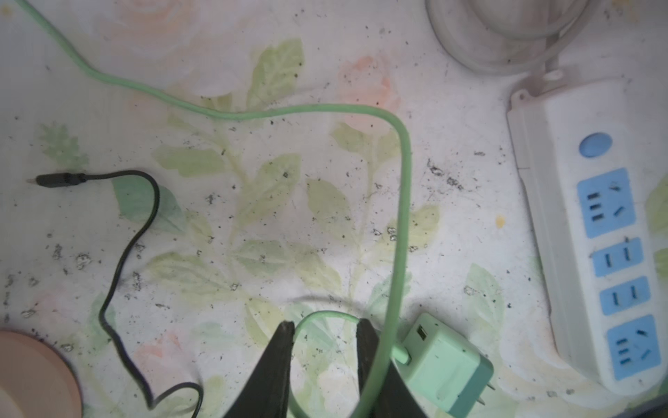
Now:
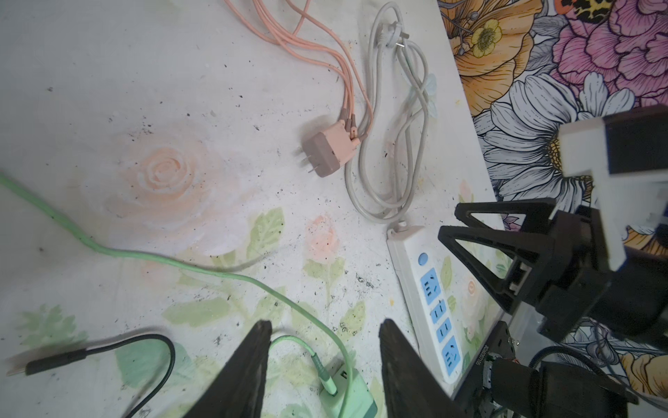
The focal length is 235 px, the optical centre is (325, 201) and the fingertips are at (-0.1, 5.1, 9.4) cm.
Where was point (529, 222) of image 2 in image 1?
out of view
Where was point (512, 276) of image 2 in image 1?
out of view
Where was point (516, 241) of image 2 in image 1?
out of view
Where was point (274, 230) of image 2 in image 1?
[288, 72]
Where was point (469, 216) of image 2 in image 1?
out of view
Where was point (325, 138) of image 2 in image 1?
out of view
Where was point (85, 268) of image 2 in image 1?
[82, 91]
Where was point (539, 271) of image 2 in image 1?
out of view
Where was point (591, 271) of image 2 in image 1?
out of view
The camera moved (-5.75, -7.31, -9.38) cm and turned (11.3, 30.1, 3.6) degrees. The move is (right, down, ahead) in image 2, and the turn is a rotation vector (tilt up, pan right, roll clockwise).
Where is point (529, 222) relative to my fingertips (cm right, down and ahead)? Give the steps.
Match in image 1: out of view, so can't triangulate
Depth: about 22.0 cm
Right of the camera = (x - centre x) * depth / focal length = (529 - 325) * 22.0 / 235 = 19.1 cm
Down from the camera = (y - centre y) * depth / focal length = (222 - 201) * 22.0 / 235 = 2.0 cm
Offset = (right, down, depth) - fingertips = (19.1, 2.0, 22.0) - (-0.1, 5.1, 9.4) = (19.2, -3.1, 12.6) cm
If I closed now, would that point be between the fingertips? no
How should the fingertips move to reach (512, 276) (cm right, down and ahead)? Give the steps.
Match in image 1: out of view, so can't triangulate
Depth: about 18.8 cm
Right of the camera: about 15.0 cm
Down from the camera: about 5.7 cm
Offset = (right, down, depth) - fingertips = (15.0, 5.7, 18.8) - (-0.1, 5.1, 9.4) = (15.1, 0.6, 9.4) cm
If I closed now, would that point be between the fingertips? no
